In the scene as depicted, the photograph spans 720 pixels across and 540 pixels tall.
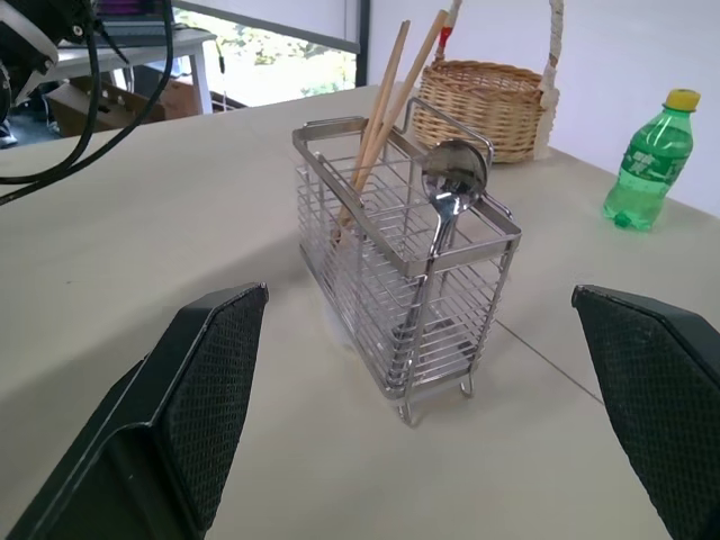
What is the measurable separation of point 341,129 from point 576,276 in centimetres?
27.9

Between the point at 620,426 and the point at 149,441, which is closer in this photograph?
the point at 149,441

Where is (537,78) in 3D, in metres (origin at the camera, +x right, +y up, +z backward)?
(0.277, 0.293, -0.674)

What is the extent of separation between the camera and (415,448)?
11.59 inches

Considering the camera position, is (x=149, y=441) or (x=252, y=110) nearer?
(x=149, y=441)

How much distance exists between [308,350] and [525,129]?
456mm

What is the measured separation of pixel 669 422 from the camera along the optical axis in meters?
0.070

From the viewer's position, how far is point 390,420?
31.0 centimetres

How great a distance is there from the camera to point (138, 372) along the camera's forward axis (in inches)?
2.55

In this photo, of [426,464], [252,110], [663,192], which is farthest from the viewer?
[252,110]

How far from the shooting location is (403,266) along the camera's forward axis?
0.232 metres

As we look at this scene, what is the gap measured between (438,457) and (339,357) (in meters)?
0.106

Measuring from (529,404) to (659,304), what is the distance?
0.891ft

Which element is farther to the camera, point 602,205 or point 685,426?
point 602,205

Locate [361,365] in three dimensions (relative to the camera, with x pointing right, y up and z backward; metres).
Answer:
(0.004, -0.075, -0.347)

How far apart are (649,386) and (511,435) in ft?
0.835

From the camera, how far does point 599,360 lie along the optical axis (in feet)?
0.303

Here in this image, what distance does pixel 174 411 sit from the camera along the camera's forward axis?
0.061 meters

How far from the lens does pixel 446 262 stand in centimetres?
23.5

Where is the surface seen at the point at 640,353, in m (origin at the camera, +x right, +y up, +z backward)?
(0.050, -0.015, -0.078)

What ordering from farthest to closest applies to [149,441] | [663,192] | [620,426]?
[663,192] > [620,426] > [149,441]

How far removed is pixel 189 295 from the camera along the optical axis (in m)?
0.400

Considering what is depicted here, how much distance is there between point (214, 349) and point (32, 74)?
32.1cm
